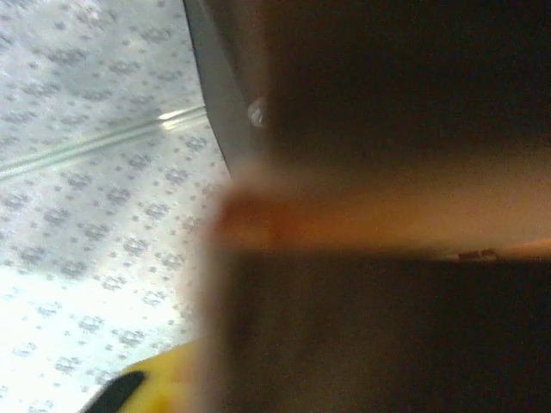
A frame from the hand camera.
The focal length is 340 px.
[request] How far do you reckon the surface at (207, 176) is from the surface at (57, 170)? Round it.
[reply] about 32 centimetres
[request] what's the real distance the surface at (126, 382) to the surface at (182, 258)
Round it.
[reply] about 69 centimetres
[request] I'd like the distance from the camera to the surface at (126, 382). Round it.
[reply] about 6 centimetres
